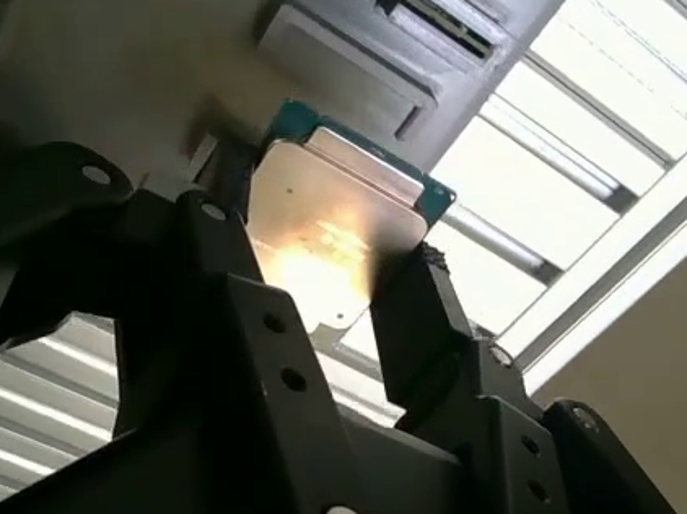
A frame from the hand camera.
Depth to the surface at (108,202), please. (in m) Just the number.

0.102

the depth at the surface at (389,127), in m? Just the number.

0.210

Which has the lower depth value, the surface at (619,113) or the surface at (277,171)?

surface at (277,171)

